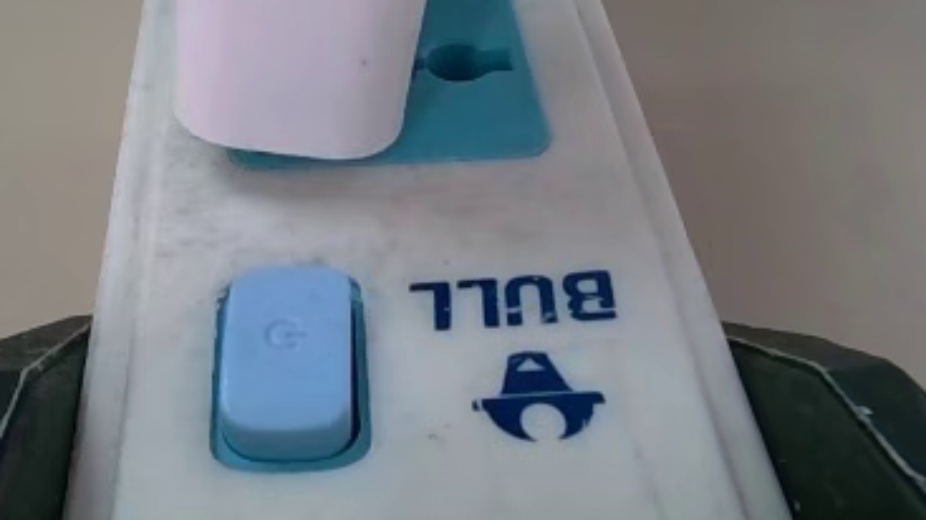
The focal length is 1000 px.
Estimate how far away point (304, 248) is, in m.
0.09
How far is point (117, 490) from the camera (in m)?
0.08
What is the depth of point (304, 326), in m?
0.08
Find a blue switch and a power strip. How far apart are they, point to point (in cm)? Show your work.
Blue switch: pixel (283, 364), depth ~ 7.9 cm
Power strip: pixel (407, 412), depth ~ 7.9 cm
Difference across the image ~ 1.1 cm
Depth difference = 7.9 - 7.9 = 0.0 cm
Distance = sqrt(difference across the image**2 + depth difference**2) = sqrt(1.1**2 + 0.0**2) = 1.1 cm
